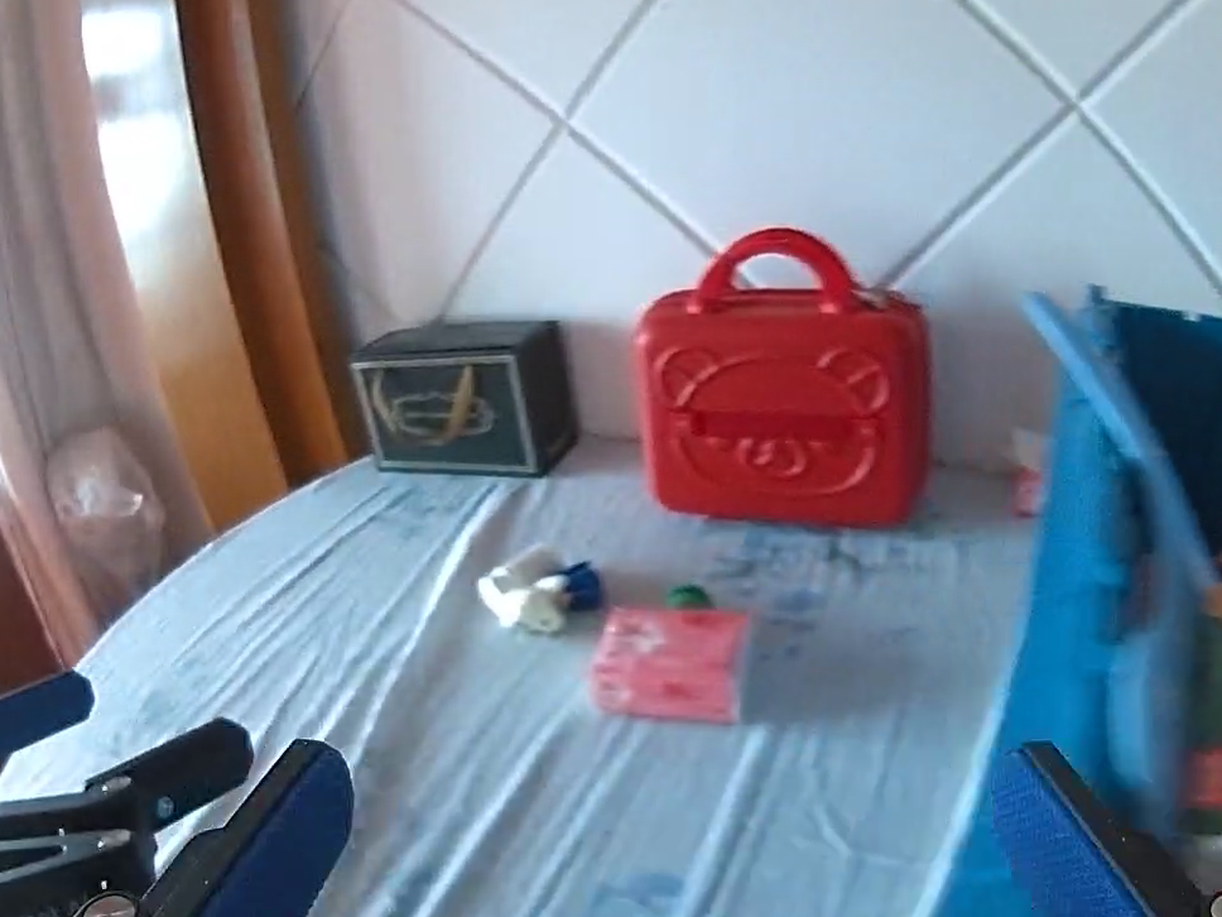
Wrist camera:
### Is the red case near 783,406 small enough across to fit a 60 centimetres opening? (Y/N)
Y.

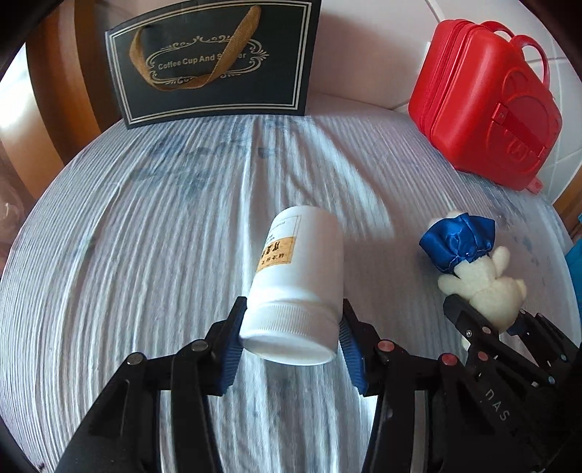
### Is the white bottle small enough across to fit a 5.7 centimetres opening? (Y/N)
Y.

